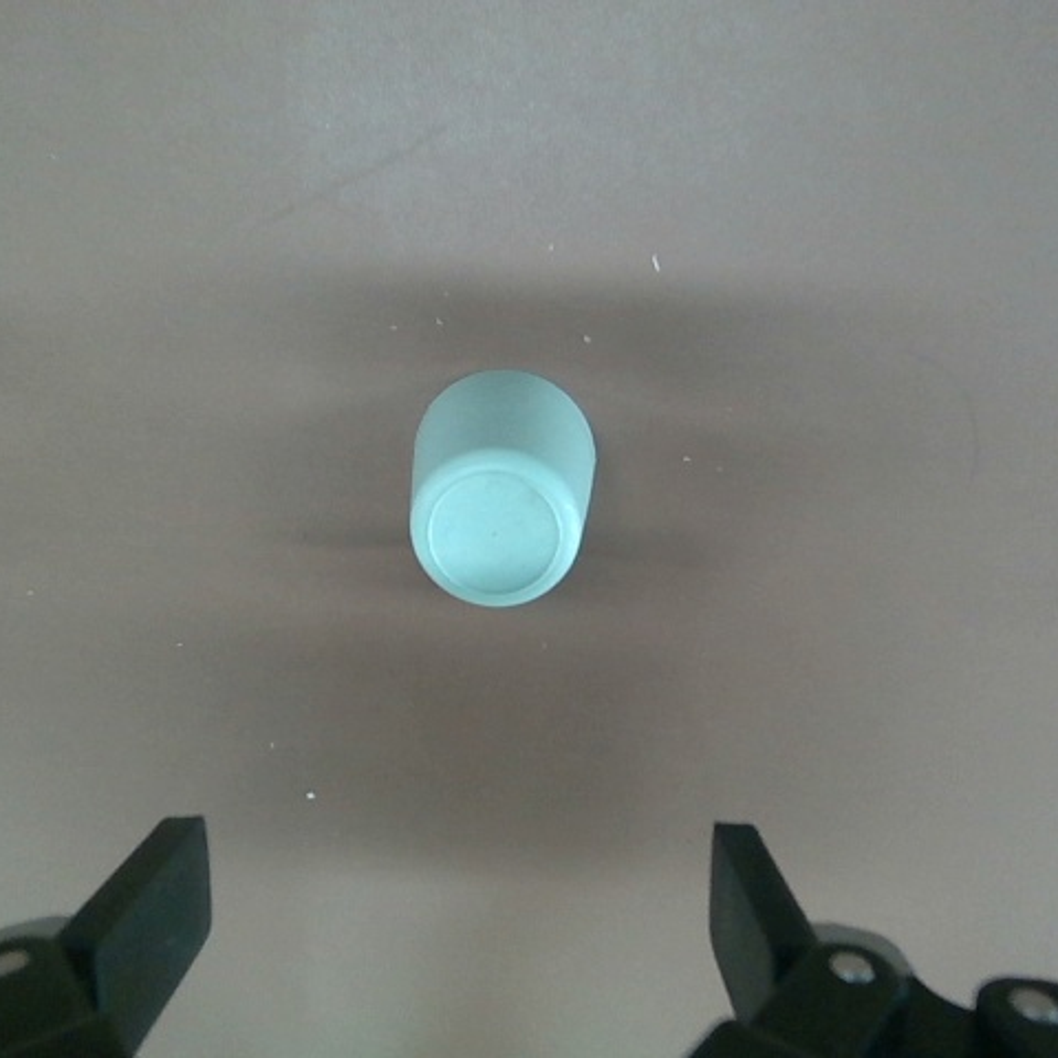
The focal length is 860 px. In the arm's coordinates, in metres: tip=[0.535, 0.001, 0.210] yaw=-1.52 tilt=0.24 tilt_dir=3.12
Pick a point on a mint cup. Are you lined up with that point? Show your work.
Mint cup: at (503, 492)
Where the gripper would land: (495, 575)
Error right in the picture ≈ 0.004 m
Error up in the picture ≈ 0.030 m
Picture right, in the arm's axes = (cos(yaw), sin(yaw)) = (cos(-1.52), sin(-1.52)) = (0.051, -0.999)
Picture up, in the arm's axes = (-sin(yaw), cos(yaw)) = (0.999, 0.051)
Move = error right × picture right + error up × picture up = 0.004 × (0.051, -0.999) + 0.030 × (0.999, 0.051) = (0.030, -0.002) m
New position = tip + move = (0.535, 0.001) + (0.030, -0.002) = (0.565, -0.001) m
Length of the move = √(0.030² + (-0.002)²) = 0.030 m
Lined up (within 0.02 m)? 0.030 ≥ 0.02, so no
